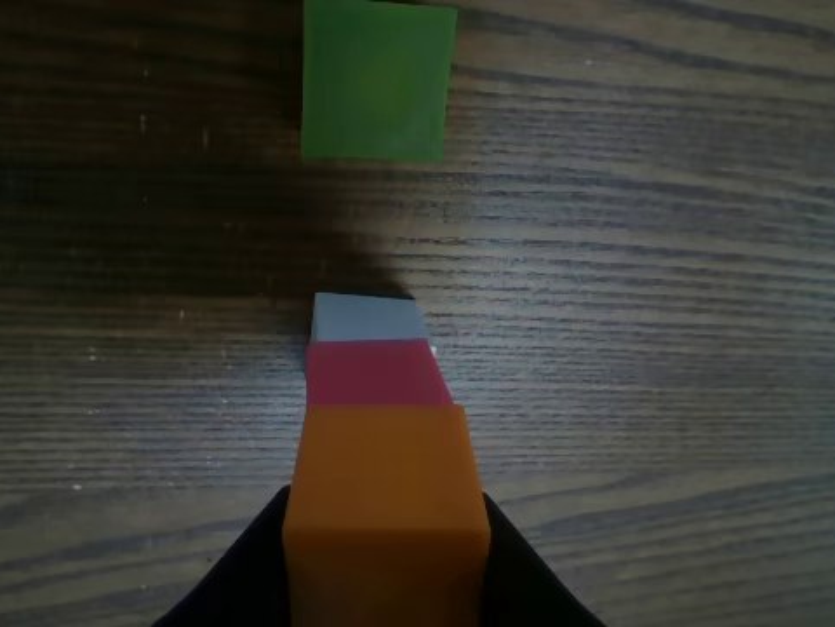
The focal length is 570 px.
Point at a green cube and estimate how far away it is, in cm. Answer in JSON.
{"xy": [378, 79], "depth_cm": 9.6}
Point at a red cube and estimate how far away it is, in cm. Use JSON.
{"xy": [374, 373], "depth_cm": 10.4}
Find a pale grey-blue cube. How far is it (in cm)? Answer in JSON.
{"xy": [364, 317], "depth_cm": 13.0}
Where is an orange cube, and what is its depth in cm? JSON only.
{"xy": [388, 497], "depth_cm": 7.6}
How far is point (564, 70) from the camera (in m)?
0.125
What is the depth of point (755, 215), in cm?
14.5
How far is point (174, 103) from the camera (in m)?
0.118
